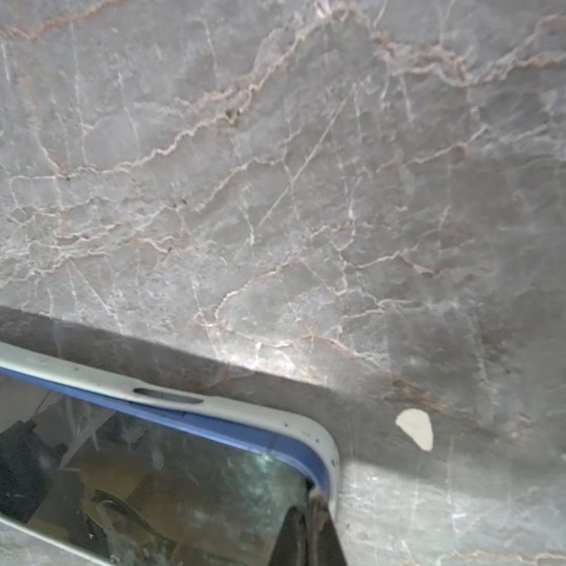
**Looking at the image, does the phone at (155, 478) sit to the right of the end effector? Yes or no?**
No.

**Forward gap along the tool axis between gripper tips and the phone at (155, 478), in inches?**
About 1.0 inches.

